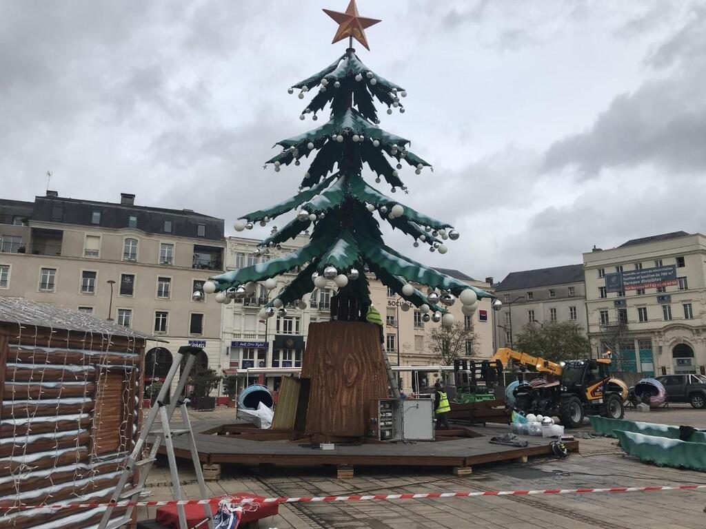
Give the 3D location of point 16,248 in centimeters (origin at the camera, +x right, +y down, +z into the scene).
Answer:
(-2648, -128, 4366)

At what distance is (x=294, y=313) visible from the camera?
50.1m

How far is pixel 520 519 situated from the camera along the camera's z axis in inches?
294

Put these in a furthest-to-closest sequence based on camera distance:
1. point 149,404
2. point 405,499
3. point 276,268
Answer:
point 149,404 → point 276,268 → point 405,499

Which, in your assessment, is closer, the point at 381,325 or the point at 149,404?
the point at 381,325

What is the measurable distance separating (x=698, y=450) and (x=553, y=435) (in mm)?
3766

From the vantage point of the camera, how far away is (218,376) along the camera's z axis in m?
41.5

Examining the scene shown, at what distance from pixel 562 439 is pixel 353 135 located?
901 centimetres

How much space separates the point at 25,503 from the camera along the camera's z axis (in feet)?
18.7

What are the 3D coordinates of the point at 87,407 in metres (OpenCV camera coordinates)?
(-3.22, 1.73, 6.71)

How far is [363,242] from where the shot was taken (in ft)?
43.5

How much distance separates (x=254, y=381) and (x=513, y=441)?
33.5 meters

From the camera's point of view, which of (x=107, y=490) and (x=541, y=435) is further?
(x=541, y=435)

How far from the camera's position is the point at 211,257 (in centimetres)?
4928

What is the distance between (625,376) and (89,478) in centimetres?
4336

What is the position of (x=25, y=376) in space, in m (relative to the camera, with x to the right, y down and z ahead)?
(-3.45, 1.18, 5.84)

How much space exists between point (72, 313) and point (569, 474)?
365 inches

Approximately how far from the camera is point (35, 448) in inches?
233

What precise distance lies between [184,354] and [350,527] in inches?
127

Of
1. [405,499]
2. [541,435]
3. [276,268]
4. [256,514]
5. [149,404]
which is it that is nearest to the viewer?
[256,514]

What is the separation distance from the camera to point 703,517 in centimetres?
753

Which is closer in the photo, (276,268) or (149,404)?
(276,268)

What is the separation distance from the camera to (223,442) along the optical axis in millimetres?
11562
